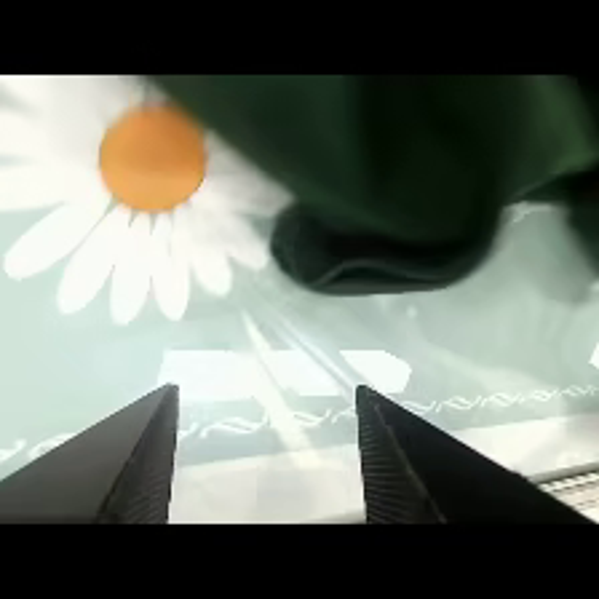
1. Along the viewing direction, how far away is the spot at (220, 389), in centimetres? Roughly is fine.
Around 27 centimetres
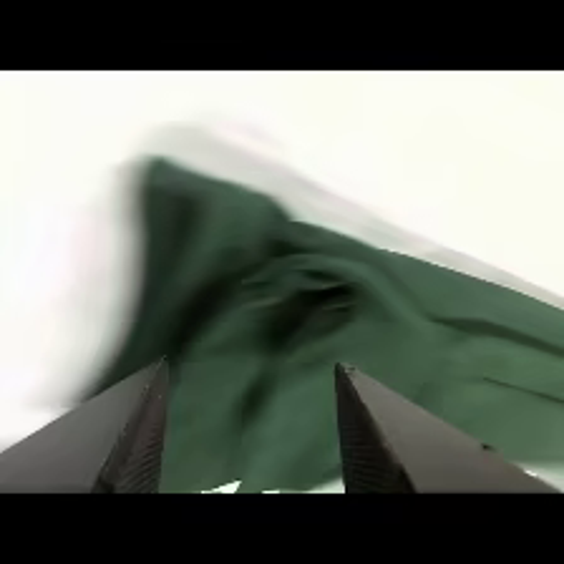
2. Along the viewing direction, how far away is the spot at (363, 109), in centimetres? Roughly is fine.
Around 32 centimetres
